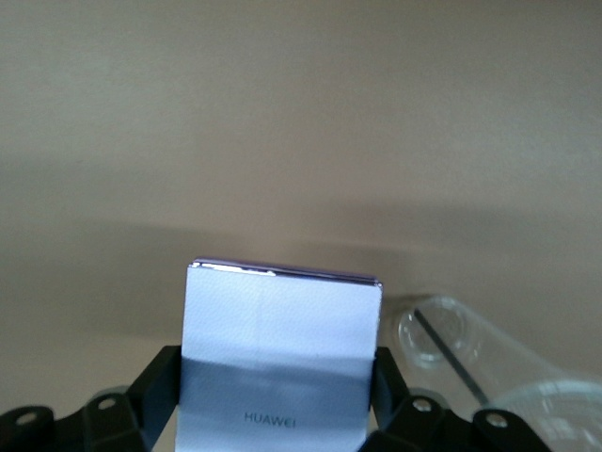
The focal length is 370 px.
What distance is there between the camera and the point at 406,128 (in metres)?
0.27

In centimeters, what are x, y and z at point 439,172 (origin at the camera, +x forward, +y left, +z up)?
(27.4, -10.3, 4.1)

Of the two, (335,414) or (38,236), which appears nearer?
(335,414)

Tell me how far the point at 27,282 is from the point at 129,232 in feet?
0.30

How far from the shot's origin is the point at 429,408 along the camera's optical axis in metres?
0.10

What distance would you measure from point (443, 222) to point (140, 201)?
0.760 feet

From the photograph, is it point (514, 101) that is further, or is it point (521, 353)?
point (521, 353)

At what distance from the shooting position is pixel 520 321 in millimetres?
301

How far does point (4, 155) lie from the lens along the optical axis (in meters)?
0.26

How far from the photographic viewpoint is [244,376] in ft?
0.44

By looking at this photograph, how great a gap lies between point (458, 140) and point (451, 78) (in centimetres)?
4.5

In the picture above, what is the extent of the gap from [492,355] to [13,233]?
39.6 cm

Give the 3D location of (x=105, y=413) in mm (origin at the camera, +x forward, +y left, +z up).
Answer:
(104, 57, -54)

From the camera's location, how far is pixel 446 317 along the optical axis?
0.30 metres

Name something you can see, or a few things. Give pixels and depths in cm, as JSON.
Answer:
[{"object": "phone", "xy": [282, 362], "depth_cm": 13.4}]

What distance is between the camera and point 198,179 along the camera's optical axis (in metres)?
0.27

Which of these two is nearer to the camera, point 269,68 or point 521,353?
point 269,68

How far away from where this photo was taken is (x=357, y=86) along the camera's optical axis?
260 millimetres
